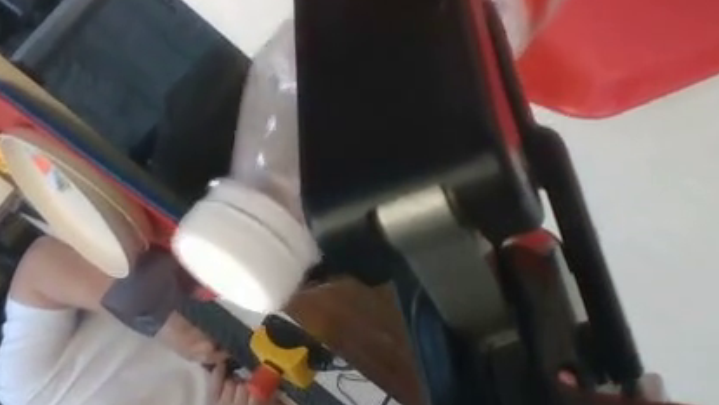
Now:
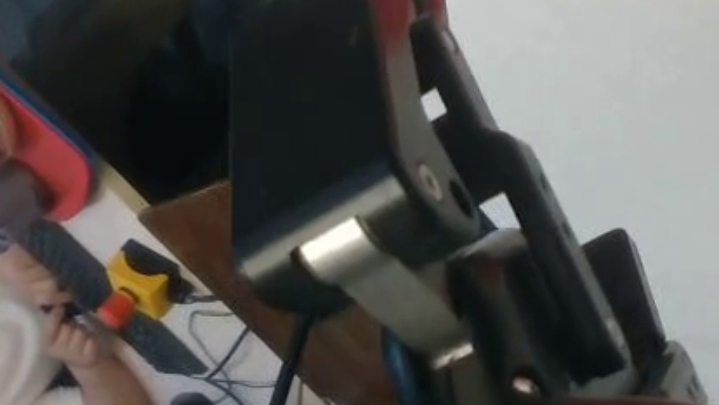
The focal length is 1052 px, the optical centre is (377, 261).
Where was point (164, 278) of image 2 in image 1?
[304, 351]
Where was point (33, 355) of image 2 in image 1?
[204, 402]
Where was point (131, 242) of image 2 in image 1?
[272, 317]
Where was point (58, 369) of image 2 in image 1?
out of view
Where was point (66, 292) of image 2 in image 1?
[224, 352]
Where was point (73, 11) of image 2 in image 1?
[207, 76]
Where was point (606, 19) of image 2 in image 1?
[674, 198]
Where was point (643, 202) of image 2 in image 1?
out of view
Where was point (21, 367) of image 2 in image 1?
out of view
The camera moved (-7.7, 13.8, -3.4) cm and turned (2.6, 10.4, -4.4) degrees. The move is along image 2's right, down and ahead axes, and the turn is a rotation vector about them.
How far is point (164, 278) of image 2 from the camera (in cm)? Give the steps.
In image 1: (304, 351)
Lens distortion: small
With the camera's turn undone = (304, 351) rotated by (-2.6, -10.4, 4.4) degrees = (98, 389)
Shift in y = 389 - 278 = 111 px
Pixels from centre = 389 - 261 = 128 px
Depth = (focal length · move down - pixels from centre · move ahead) / shift = (1052 · 13.8 - 128 · (-3.4)) / 111 = (14517.6 - (-435.2)) / 111 = 14952.8 / 111 = 134.7 cm
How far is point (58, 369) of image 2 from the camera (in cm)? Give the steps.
In image 1: out of view, so can't triangulate
Estimated depth ≈ 195.6 cm
